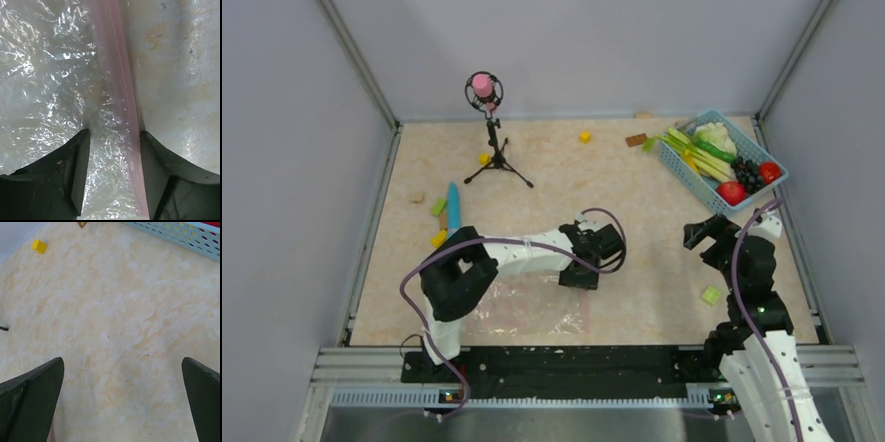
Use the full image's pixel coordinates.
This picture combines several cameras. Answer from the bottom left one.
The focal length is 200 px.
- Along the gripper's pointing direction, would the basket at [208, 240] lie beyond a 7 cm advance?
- yes
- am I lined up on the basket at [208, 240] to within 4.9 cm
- no
